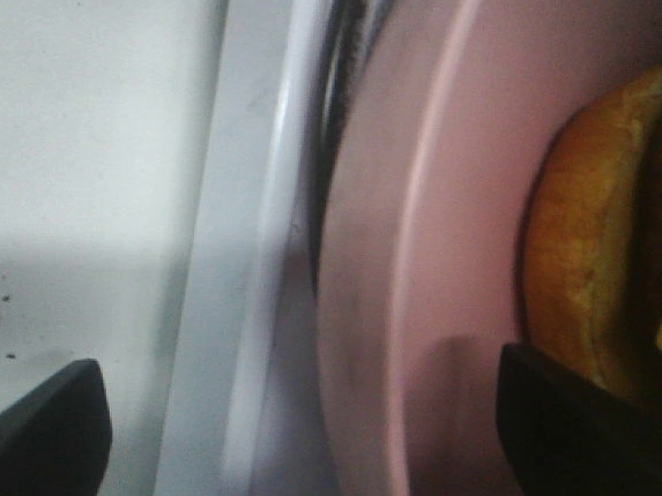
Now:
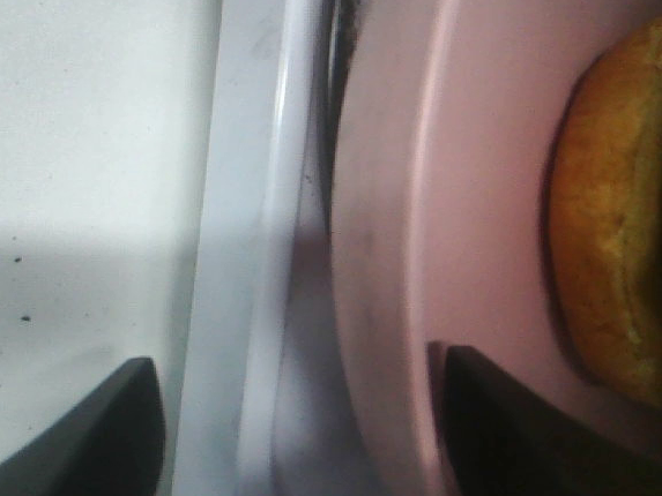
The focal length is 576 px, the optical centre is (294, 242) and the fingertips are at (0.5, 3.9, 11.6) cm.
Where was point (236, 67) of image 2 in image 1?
[232, 119]
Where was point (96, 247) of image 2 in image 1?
[85, 262]
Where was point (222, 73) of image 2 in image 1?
[219, 119]
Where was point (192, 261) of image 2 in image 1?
[182, 278]
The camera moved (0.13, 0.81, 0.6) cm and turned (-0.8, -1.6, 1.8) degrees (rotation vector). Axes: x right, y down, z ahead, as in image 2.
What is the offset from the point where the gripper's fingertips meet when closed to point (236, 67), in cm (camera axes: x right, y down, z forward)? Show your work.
Same point in image 1: (232, 119)
Lens distortion: small
With the camera's turn undone = (232, 119) rotated by (0.8, 1.6, -1.8) degrees = (244, 113)
Parallax in y = 113 - 67 = 46 px
Pixels from centre = 113 - 242 = -129 px
Depth = (focal length * move down - pixels from centre * move ahead) / parallax = (576 * 0.81 - (-129) * 0.6) / 46 = (466.56 - (-77.4)) / 46 = 543.96 / 46 = 11.8 cm
Right of the camera = (x - centre x) * depth / focal length = (236 - 294) * 11.8 / 576 = -1.2 cm
Down from the camera = (y - centre y) * depth / focal length = (67 - 242) * 11.8 / 576 = -3.6 cm
From the fingertips = (right, down, depth) - fingertips = (-1.2, -3.6, 11.8) - (0.5, 3.9, 11.6) = (-1.7, -7.5, 0.2) cm
Would closing now pinch that exact spot? no
